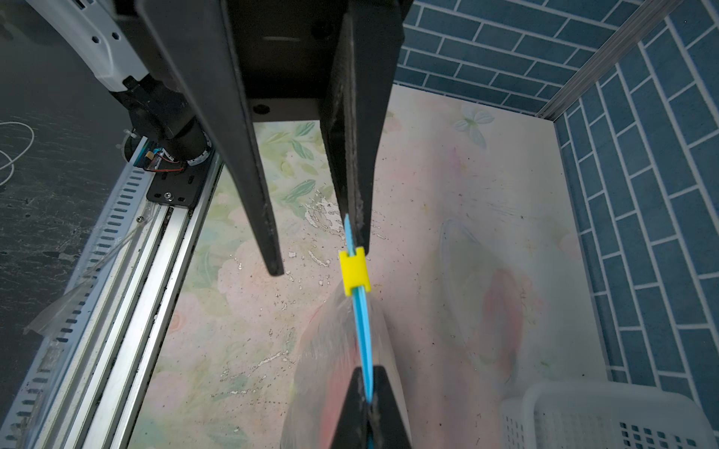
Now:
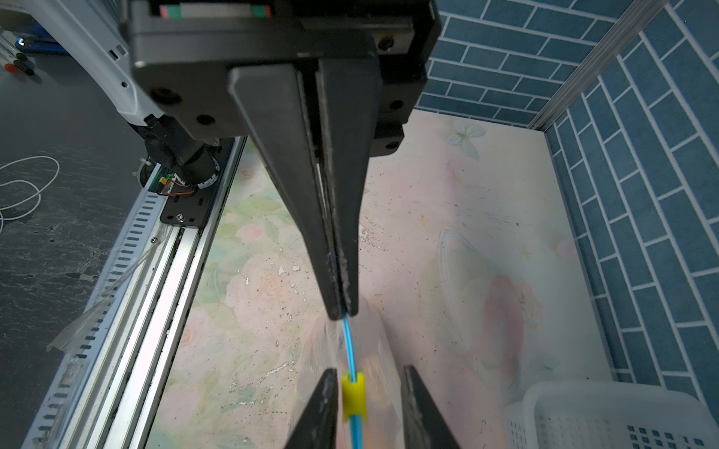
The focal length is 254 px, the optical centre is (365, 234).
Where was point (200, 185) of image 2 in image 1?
[190, 162]
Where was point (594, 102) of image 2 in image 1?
[610, 92]
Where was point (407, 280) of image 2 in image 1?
[407, 270]
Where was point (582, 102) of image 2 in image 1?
[596, 92]
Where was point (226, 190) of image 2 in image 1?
[219, 169]
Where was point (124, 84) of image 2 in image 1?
[95, 39]
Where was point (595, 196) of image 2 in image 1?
[603, 192]
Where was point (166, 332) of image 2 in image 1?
[154, 317]
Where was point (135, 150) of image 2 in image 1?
[119, 121]
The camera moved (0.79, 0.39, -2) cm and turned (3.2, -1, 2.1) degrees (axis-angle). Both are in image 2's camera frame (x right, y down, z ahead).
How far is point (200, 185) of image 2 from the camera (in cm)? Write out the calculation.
Match in image 1: (190, 162)
Lens distortion: small
Corrected for the turn = (190, 162) rotated by (-3.2, 1, -2.1) degrees = (197, 184)
Shift in x = 197 - 200 = -3 px, too small to triangulate
Depth by eye ~ 44.9 cm
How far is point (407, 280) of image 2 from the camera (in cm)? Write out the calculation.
Match in image 1: (407, 270)
Lens distortion: small
Corrected for the turn = (407, 270) rotated by (-3.2, 1, -2.1) degrees = (414, 283)
Shift in x = 414 - 407 = 7 px, too small to triangulate
Depth by eye ~ 45.1 cm
